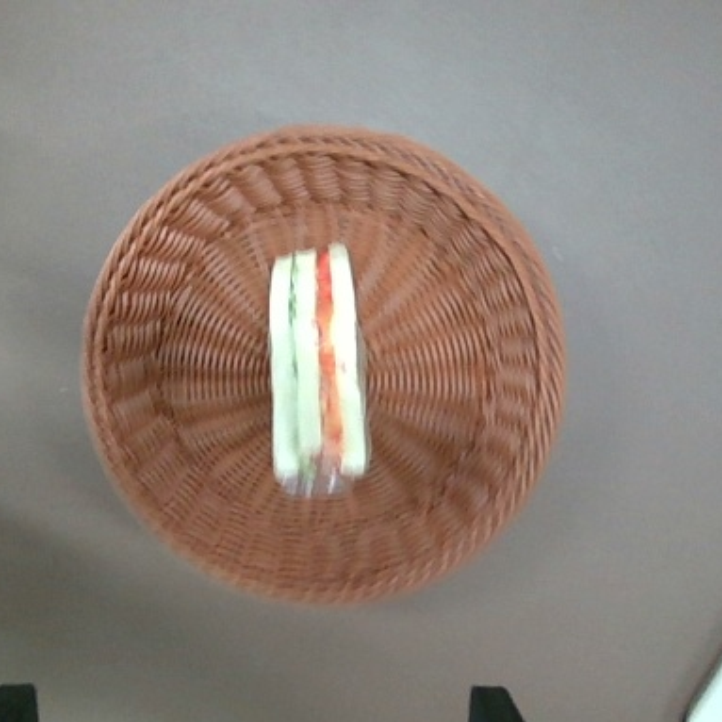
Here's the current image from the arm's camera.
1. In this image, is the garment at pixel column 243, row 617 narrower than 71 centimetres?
I can't find the garment in this picture.
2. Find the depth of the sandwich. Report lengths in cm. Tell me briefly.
About 39.7 centimetres.
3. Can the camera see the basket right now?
Yes
